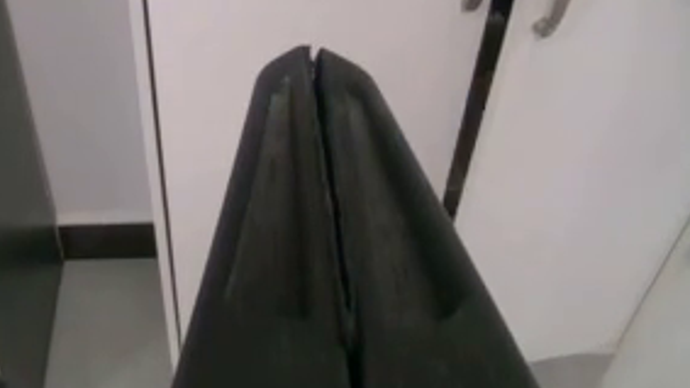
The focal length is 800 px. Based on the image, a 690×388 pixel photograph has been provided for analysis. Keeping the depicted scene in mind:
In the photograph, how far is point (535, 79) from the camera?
644 millimetres

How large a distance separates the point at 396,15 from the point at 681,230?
0.394 metres

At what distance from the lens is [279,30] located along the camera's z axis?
57.6cm

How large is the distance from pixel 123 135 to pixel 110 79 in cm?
8.8

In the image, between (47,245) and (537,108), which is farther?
(47,245)

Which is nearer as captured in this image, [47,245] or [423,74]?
[423,74]

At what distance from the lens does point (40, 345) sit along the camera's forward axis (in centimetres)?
94.8

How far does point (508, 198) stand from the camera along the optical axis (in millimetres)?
740

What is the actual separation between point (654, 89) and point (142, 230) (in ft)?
2.209

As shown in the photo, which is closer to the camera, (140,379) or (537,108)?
(537,108)

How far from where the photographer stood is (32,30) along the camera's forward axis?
2.707 ft

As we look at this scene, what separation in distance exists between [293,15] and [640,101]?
0.304m

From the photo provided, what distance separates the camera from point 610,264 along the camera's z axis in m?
0.828

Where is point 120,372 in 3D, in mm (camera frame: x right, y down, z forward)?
(-281, 221, 981)

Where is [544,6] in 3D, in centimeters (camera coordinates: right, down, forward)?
(14.8, -14.1, 59.6)

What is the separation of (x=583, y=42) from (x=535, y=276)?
0.283 m

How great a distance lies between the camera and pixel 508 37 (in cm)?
61.3

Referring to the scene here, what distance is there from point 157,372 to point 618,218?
56.4cm

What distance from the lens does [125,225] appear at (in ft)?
3.465

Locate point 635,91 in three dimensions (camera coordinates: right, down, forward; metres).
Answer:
(0.235, -0.085, 0.668)

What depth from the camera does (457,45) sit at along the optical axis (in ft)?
1.990
